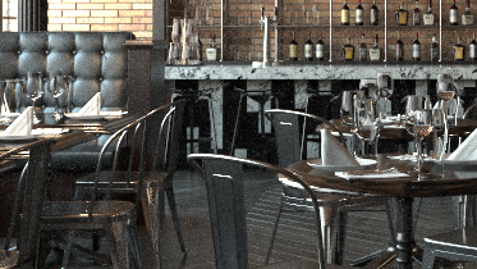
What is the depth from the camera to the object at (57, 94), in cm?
602.4
